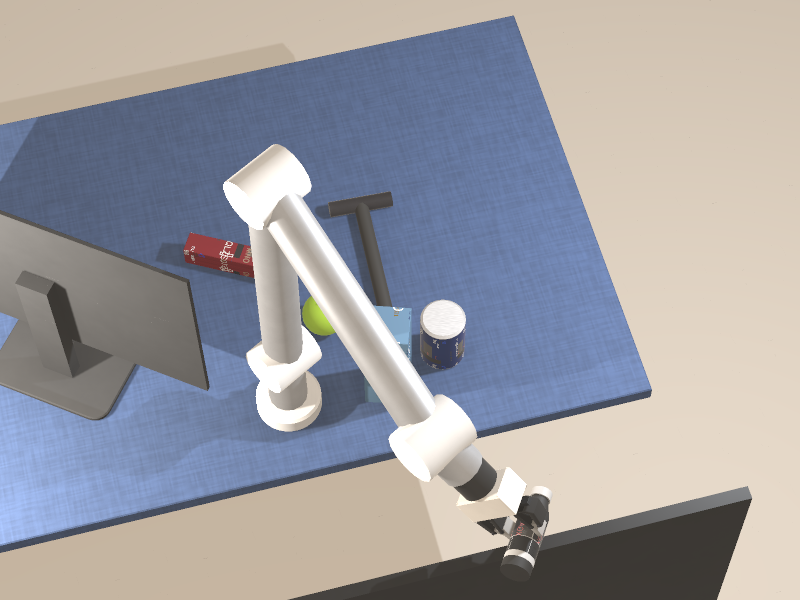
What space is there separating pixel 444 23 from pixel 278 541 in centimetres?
141.0

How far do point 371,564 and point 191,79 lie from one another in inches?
52.15

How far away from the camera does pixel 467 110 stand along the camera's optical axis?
139.92 inches

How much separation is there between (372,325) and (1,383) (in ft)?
2.884

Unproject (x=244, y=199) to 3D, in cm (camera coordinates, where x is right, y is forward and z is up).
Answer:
(-20.8, 265.8, 13.5)

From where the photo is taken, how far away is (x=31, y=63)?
4.774 metres

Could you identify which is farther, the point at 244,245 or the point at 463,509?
the point at 244,245

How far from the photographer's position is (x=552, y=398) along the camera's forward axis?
128.31 inches

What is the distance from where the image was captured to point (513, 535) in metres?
2.763

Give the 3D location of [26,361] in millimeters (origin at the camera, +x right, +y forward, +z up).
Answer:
(-620, 3290, -102)

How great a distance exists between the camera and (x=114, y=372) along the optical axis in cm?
327.8

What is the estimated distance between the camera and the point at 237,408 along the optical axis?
3254 millimetres

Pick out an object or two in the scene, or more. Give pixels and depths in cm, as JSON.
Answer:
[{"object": "can", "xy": [442, 334], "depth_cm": 319.5}, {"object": "monitor", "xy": [89, 320], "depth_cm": 312.0}]

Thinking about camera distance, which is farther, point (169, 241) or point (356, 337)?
point (169, 241)

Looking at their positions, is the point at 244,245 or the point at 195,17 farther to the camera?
the point at 195,17

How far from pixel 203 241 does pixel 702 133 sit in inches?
66.29

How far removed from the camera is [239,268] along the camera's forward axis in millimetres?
3364

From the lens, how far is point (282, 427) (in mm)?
3217
